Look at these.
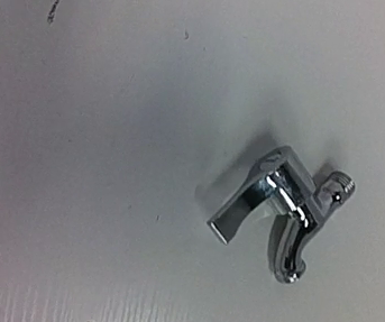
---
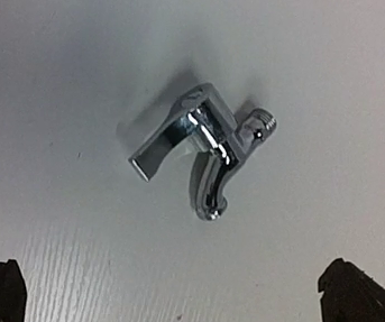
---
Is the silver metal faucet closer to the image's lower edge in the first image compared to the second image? Yes.
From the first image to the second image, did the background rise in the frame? Yes.
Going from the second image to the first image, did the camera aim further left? Yes.
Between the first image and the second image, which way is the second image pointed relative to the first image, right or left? Right.
